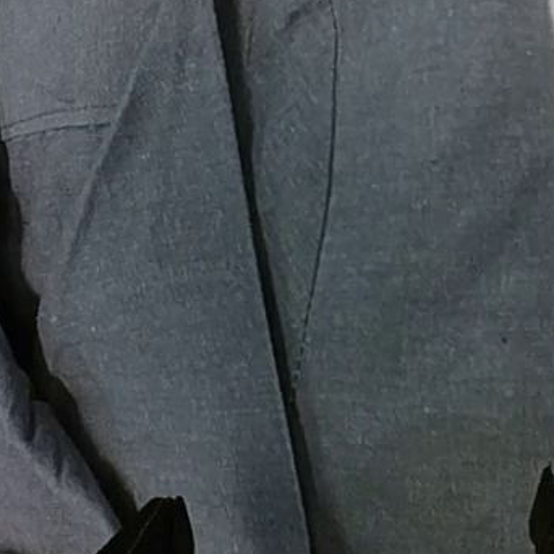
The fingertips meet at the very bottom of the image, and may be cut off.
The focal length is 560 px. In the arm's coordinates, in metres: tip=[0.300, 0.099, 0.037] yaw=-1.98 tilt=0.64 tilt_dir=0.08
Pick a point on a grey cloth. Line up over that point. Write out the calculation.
Grey cloth: at (224, 229)
Spot straight below the gripper: (387, 483)
Gap right in the image ≈ -0.041 m
Gap up in the image ≈ 0.060 m
Image right, in the arm's axes = (cos(yaw), sin(yaw)) = (cos(-1.98), sin(-1.98)) = (-0.398, -0.917)
Image up, in the arm's axes = (-sin(yaw), cos(yaw)) = (0.917, -0.398)
Move = gap right × image right + gap up × image up = -0.041 × (-0.398, -0.917) + 0.060 × (0.917, -0.398) = (0.071, 0.014) m
New position = tip + move = (0.300, 0.099) + (0.071, 0.014) = (0.371, 0.113) m
Distance to move = √(0.071² + 0.014²) = 0.072 m
Lined up before moving (within 0.02 m)? 0.072 ≥ 0.02, so no
